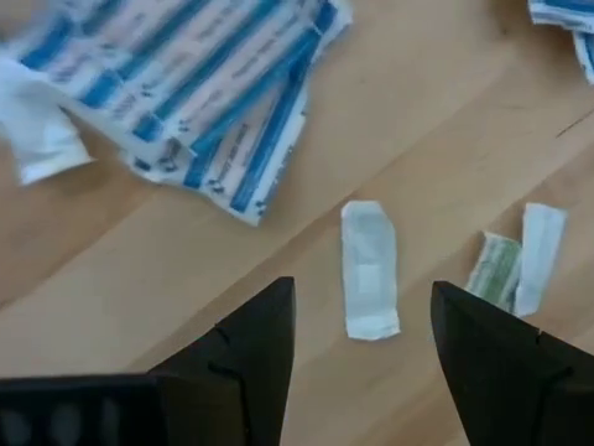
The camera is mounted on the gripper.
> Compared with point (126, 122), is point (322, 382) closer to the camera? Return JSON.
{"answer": false}
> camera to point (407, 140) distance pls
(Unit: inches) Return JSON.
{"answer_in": 5.9}
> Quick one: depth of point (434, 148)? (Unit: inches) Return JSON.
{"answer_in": 6.0}
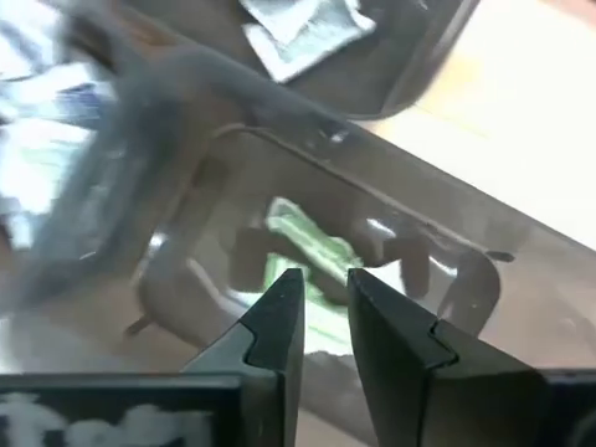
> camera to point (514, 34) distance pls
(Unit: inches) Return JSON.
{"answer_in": 8.2}
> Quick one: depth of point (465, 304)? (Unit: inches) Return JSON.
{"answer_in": 8.3}
